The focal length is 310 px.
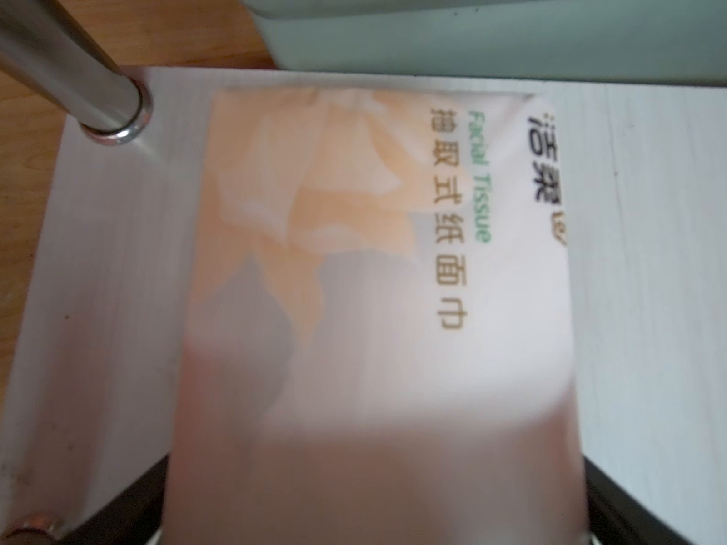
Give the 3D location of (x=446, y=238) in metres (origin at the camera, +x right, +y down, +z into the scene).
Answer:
(0.018, -0.007, 0.064)

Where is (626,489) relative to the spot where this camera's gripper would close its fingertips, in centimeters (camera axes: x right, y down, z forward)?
(8.6, 2.0, 0.6)

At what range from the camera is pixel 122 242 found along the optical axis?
0.122 meters

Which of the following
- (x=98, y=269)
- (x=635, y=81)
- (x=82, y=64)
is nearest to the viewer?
(x=82, y=64)

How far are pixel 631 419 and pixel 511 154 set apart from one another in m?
0.103

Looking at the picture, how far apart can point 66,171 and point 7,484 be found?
0.354 feet

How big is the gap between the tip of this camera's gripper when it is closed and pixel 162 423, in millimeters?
75

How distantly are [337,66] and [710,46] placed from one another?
7.09 inches

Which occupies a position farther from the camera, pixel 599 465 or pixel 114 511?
pixel 599 465

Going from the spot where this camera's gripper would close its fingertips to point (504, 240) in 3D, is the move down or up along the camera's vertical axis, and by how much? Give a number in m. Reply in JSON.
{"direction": "up", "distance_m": 0.054}

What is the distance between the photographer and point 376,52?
0.122 m

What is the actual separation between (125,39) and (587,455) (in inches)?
13.09

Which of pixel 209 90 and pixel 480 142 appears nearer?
pixel 480 142

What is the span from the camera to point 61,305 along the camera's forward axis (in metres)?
0.118

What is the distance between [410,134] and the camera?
0.219 feet

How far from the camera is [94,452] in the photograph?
0.110 m

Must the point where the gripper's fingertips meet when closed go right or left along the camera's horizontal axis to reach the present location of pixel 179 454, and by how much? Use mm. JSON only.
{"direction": "left", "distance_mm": 37}

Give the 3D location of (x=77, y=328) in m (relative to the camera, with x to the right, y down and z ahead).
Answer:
(-0.107, 0.019, 0.117)

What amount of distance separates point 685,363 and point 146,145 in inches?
8.79

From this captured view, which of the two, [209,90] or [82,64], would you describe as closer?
[82,64]

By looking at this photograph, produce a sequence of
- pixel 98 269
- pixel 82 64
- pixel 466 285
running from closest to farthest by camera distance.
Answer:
1. pixel 466 285
2. pixel 82 64
3. pixel 98 269

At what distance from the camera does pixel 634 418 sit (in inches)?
4.18

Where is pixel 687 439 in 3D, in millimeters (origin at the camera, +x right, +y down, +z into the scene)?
(112, 54, 104)

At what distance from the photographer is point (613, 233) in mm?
119

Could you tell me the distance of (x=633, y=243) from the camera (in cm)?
11.8

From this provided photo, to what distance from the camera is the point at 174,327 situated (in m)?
0.117

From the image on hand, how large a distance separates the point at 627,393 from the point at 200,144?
18.7cm
